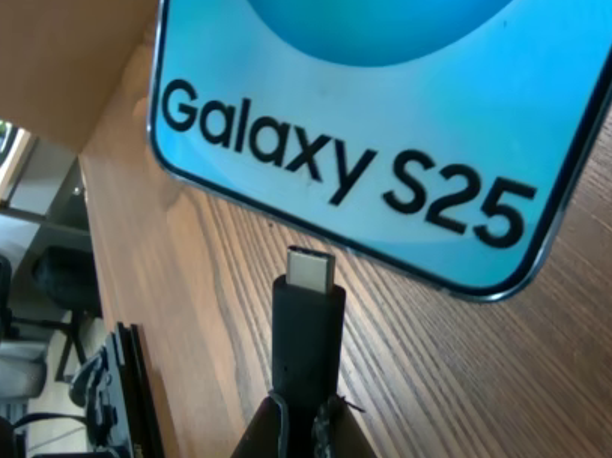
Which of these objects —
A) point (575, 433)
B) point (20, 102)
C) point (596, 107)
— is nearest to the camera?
point (596, 107)

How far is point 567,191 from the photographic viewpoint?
0.057 m

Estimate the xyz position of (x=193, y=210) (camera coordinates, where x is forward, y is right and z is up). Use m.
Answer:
(0.430, -0.099, 0.016)

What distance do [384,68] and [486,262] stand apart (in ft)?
0.095

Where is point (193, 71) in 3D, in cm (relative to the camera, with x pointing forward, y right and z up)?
(8.1, -1.9, 2.6)

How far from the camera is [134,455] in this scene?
34.8cm

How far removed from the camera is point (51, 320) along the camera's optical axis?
8.280ft

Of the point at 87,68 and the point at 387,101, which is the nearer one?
the point at 387,101

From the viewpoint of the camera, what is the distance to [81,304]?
88.38 inches

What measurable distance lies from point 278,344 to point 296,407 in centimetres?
1.2

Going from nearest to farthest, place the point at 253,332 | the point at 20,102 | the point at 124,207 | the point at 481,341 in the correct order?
the point at 481,341 < the point at 253,332 < the point at 124,207 < the point at 20,102

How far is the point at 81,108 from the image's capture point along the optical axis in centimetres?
70.4

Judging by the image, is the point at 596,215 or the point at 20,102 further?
the point at 20,102

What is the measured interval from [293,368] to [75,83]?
71.2 cm

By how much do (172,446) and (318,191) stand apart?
351mm

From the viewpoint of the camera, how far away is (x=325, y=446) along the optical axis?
0.074 metres

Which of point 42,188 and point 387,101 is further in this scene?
point 42,188

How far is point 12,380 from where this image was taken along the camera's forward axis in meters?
2.627

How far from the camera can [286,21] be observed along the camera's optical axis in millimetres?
72

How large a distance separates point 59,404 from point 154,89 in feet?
9.618

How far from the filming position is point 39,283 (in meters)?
2.185

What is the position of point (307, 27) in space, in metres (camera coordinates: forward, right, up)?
(0.070, 0.000, 0.029)
